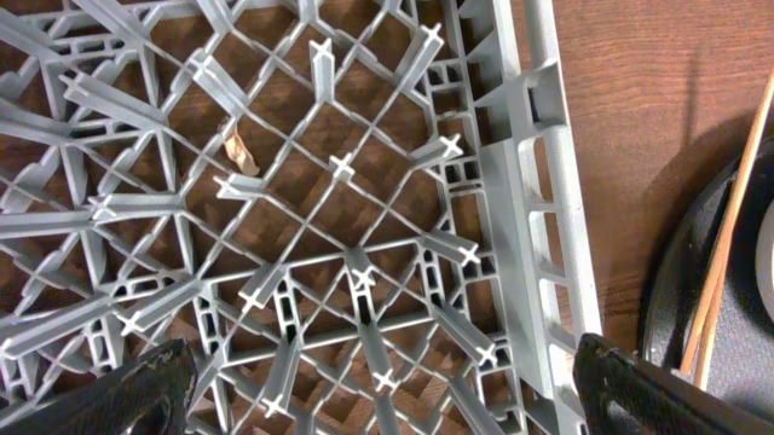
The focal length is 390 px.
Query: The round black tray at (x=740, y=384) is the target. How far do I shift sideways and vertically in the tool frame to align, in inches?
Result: The gripper should go 11.5 in right and 7.6 in down.
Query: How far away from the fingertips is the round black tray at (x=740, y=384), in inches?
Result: My estimate: 15.2 in.
